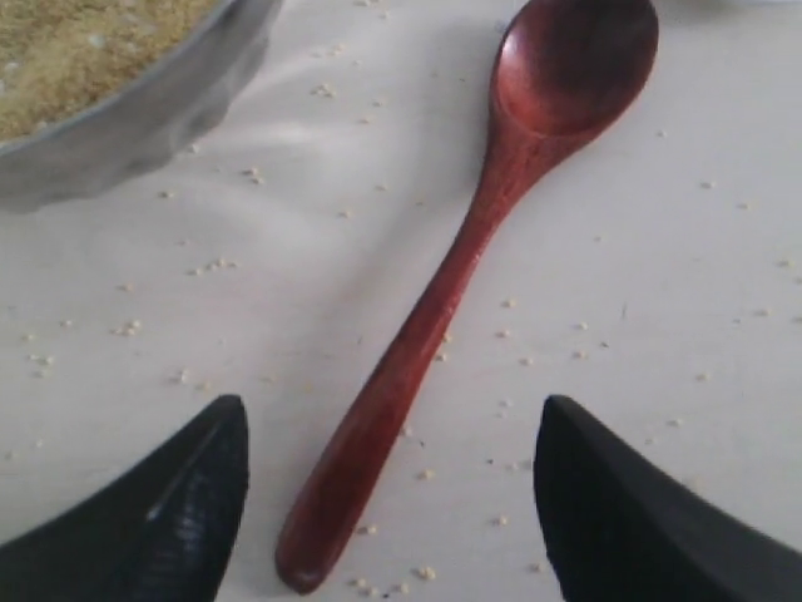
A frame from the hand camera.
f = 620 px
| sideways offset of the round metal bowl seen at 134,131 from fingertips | 50 millimetres left |
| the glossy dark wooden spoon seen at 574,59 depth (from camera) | 175 millimetres |
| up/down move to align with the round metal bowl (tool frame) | 56 millimetres up |
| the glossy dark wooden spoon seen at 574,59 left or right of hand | Right |
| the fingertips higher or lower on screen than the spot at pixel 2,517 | Higher |
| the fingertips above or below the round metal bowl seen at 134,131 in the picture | Below |
